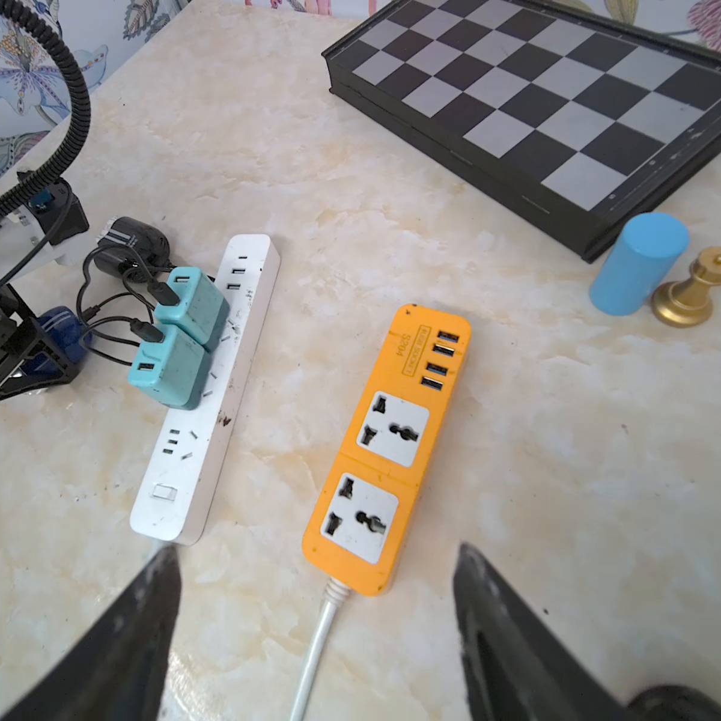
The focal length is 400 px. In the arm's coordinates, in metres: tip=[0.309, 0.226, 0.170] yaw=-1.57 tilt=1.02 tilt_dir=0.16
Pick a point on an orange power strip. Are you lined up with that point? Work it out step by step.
Orange power strip: pixel (358, 524)
Where the gripper would land if lowered straight down: (379, 590)
Gap right in the picture ≈ -0.009 m
Gap up in the picture ≈ 0.029 m
Picture right, in the arm's axes = (cos(yaw), sin(yaw)) = (cos(-1.57), sin(-1.57)) = (0.001, -1.000)
Picture up, in the arm's axes = (-sin(yaw), cos(yaw)) = (1.000, 0.001)
Move = gap right · picture right + gap up · picture up = -0.009 · (0.001, -1.000) + 0.029 · (1.000, 0.001) = (0.029, 0.009) m
Goal = tip + move = (0.309, 0.226) + (0.029, 0.009) = (0.338, 0.235) m
Distance to move = √(0.029² + 0.009²) = 0.030 m
Lined up (within 0.02 m)? 0.030 ≥ 0.02, so no
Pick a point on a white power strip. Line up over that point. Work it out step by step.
White power strip: pixel (179, 484)
Where the gripper would land if lowered straight down: (379, 590)
Gap right in the picture ≈ -0.125 m
Gap up in the picture ≈ 0.055 m
Picture right, in the arm's axes = (cos(yaw), sin(yaw)) = (cos(-1.57), sin(-1.57)) = (0.001, -1.000)
Picture up, in the arm's axes = (-sin(yaw), cos(yaw)) = (1.000, 0.001)
Move = gap right · picture right + gap up · picture up = -0.125 · (0.001, -1.000) + 0.055 · (1.000, 0.001) = (0.055, 0.125) m
Goal = tip + move = (0.309, 0.226) + (0.055, 0.125) = (0.364, 0.351) m
Distance to move = √(0.055² + 0.125²) = 0.137 m
Lined up already (within 0.02 m)? 0.137 ≥ 0.02, so no
